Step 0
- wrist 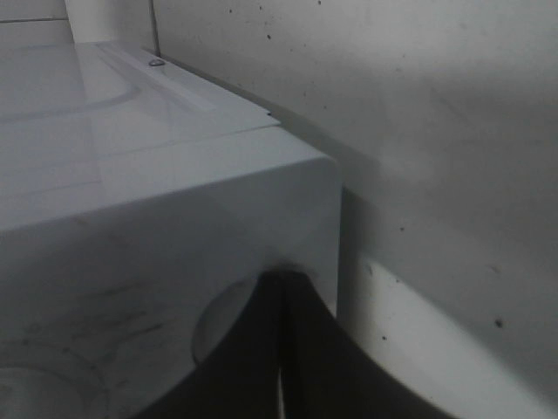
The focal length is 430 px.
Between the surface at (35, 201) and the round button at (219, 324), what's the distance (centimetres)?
5.3

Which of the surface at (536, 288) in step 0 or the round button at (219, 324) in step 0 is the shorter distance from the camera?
surface at (536, 288) in step 0

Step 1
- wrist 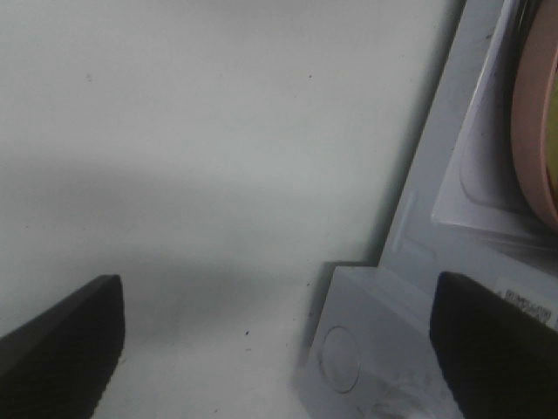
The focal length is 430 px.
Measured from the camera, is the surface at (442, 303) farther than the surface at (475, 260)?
No.

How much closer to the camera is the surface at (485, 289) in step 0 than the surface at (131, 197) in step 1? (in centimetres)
12.2

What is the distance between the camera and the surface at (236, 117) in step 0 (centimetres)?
14.9

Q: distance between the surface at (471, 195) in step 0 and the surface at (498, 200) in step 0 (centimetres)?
0.7

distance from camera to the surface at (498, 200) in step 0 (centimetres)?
9.7

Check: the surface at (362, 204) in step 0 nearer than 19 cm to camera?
Yes.

